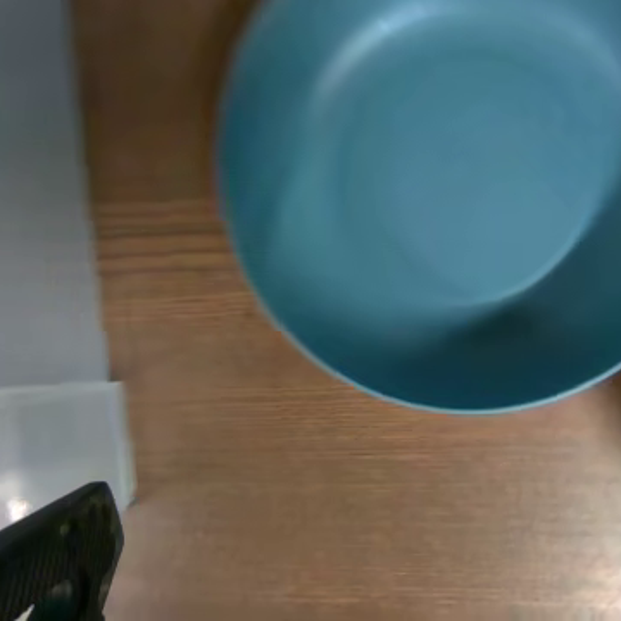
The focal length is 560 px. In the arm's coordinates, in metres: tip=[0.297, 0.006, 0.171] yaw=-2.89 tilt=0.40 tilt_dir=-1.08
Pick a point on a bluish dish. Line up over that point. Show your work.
Bluish dish: at (482, 145)
Going straight down, the gripper lands at: (423, 377)
Offset right in the picture ≈ 0.026 m
Offset up in the picture ≈ 0.105 m
Picture right, in the arm's axes = (cos(yaw), sin(yaw)) = (cos(-2.89), sin(-2.89)) = (-0.969, -0.249)
Picture up, in the arm's axes = (-sin(yaw), cos(yaw)) = (0.249, -0.969)
Move = offset right · picture right + offset up · picture up = 0.026 · (-0.969, -0.249) + 0.105 · (0.249, -0.969) = (0.001, -0.108) m
New position = tip + move = (0.297, 0.006) + (0.001, -0.108) = (0.298, -0.102) m
Length of the move = √(0.001² + (-0.108)²) = 0.108 m
Lined up already (within 0.02 m)? 0.108 ≥ 0.02, so no
